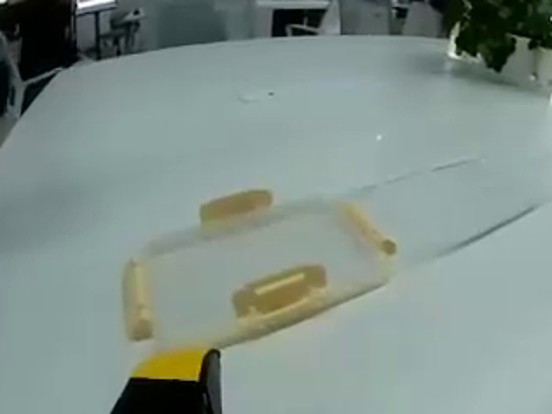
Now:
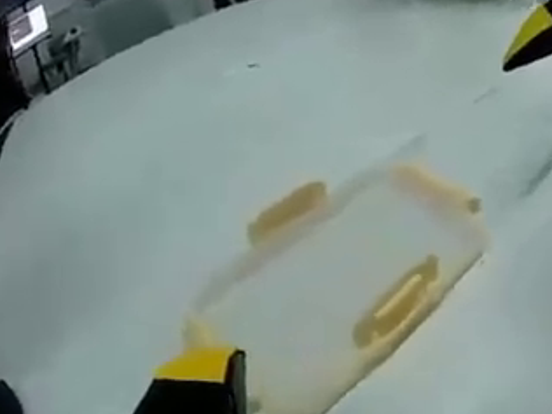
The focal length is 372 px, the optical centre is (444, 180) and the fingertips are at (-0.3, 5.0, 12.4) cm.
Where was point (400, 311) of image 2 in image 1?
[279, 298]
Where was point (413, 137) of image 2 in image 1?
[369, 184]
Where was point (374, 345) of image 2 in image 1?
[251, 318]
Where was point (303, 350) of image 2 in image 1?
[202, 307]
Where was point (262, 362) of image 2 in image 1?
[166, 303]
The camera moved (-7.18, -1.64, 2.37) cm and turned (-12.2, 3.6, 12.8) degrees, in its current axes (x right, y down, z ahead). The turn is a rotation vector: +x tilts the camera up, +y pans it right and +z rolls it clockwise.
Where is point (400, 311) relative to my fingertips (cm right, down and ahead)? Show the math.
Same point in image 1: (279, 298)
Lens distortion: too large to triangulate
Depth ~ 17.1 cm
Right of the camera ~ -2.1 cm
Down from the camera ~ 6.3 cm
Offset = (right, down, depth) - fingertips = (-2.1, 6.3, 17.1) - (-0.3, 5.0, 12.4) = (-1.8, 1.3, 4.7) cm
Between the fingers? no
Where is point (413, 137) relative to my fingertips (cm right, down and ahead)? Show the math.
Same point in image 1: (369, 184)
Lens distortion: small
Corrected for the turn = (369, 184) rotated by (12.2, -3.6, -12.8) degrees = (337, 124)
Shift in x = 337 - 413 = -76 px
Pixels from centre = 337 - 444 = -107 px
Depth = (focal length * move right - pixels from centre * move ahead) / shift = (372 * (-7.18) - (-107) * 2.37) / (-76) = (-2670.96 - (-253.59)) / (-76) = -2417.37 / (-76) = 31.8 cm
Right of the camera = (x - centre x) * depth / focal length = (413 - 444) * 31.8 / 372 = -2.7 cm
Down from the camera = (y - centre y) * depth / focal length = (137 - 180) * 31.8 / 372 = -3.7 cm
Offset = (right, down, depth) - fingertips = (-2.7, -3.7, 31.8) - (-0.3, 5.0, 12.4) = (-2.4, -8.7, 19.4) cm
Between the fingers? no
